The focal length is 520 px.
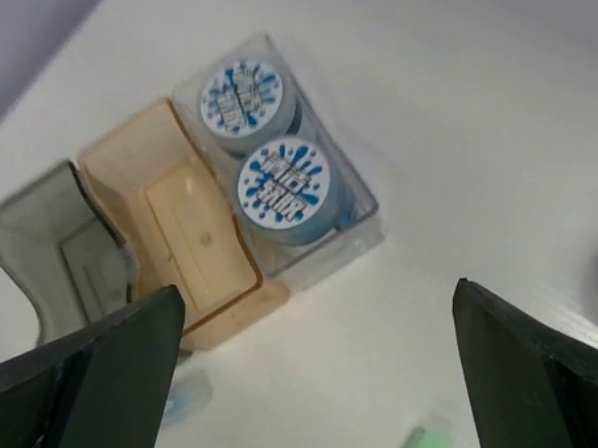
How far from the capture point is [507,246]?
12.80 inches

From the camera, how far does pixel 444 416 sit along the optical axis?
308 mm

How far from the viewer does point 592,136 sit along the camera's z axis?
32.9cm

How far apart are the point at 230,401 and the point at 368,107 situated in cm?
22.8

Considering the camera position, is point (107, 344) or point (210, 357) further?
point (210, 357)

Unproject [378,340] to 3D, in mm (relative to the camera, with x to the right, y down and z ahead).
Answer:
(51, 75, 333)

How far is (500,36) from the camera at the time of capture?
0.369m

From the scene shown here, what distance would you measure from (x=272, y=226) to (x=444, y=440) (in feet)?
0.515

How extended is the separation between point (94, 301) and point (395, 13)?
31.9 cm

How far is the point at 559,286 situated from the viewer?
0.309m

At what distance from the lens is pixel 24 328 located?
417 millimetres

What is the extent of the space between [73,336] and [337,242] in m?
0.207

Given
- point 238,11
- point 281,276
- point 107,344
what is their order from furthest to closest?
1. point 238,11
2. point 281,276
3. point 107,344

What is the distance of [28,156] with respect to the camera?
0.467 meters

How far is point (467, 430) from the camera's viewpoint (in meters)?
0.302

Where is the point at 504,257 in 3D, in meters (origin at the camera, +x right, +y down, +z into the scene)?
(0.131, 0.021, 0.324)

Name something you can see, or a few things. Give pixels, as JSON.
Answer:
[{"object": "tan see-through box", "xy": [180, 238]}, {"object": "clear box", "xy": [354, 218]}]

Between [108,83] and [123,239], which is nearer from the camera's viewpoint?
[123,239]
